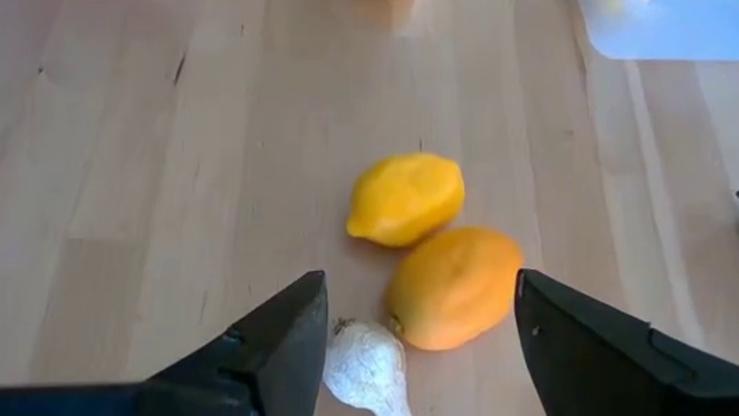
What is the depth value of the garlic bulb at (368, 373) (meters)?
0.209
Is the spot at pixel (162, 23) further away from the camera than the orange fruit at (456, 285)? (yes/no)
yes
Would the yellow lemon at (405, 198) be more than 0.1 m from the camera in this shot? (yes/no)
yes
